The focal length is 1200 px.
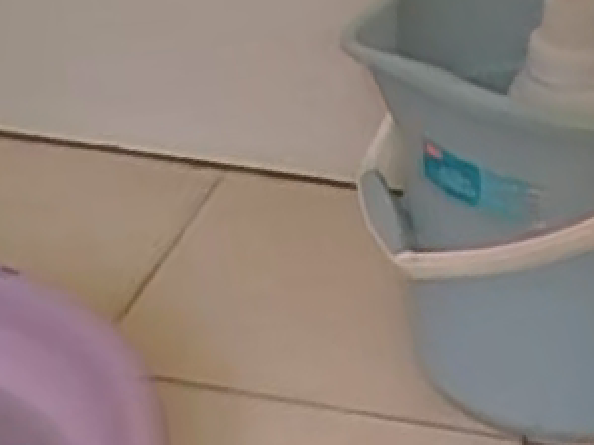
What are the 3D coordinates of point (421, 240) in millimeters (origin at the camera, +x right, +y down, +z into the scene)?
(76, 11, 730)

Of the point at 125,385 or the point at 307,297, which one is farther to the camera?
the point at 307,297

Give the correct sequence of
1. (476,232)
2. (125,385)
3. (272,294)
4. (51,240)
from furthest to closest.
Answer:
(51,240) > (272,294) > (476,232) > (125,385)

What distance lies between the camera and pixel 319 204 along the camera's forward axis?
3.372 feet

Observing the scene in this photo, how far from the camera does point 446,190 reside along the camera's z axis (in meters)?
0.686

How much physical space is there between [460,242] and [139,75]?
461 millimetres

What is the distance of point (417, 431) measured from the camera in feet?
2.552

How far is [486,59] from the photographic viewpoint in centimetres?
79.3

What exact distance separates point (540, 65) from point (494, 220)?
0.125 metres

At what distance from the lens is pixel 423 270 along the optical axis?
71.2cm

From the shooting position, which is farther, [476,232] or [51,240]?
[51,240]

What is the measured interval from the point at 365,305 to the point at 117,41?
359 millimetres

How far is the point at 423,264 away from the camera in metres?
0.704

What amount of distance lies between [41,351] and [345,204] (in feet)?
1.338

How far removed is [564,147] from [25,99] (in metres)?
0.633

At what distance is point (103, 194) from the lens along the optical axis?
1.056m

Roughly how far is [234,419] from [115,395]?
0.204 meters

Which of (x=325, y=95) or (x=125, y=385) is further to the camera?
(x=325, y=95)

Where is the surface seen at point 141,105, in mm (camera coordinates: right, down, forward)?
(-134, -103, 1084)

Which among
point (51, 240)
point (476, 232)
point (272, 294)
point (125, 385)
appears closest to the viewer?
point (125, 385)

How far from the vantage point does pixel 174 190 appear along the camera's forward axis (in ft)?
3.453

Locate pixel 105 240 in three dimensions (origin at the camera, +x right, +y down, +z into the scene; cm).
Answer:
(-15.9, 1.6, 104.1)

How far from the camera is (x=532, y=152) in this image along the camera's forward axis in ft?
2.047
